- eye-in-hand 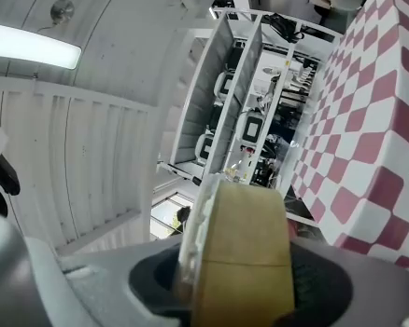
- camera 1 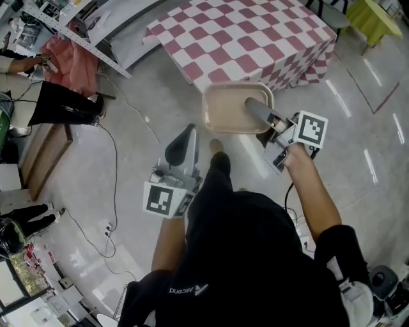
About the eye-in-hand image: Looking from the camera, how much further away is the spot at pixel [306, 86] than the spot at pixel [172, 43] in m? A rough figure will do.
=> Around 1.3m deeper.
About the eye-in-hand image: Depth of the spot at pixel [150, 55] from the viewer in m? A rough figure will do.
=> 2.1m, roughly.
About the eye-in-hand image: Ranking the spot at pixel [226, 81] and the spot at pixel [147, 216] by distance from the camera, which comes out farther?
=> That would be the spot at pixel [147, 216].
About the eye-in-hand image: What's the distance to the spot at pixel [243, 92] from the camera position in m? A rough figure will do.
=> I'd say 1.8m.
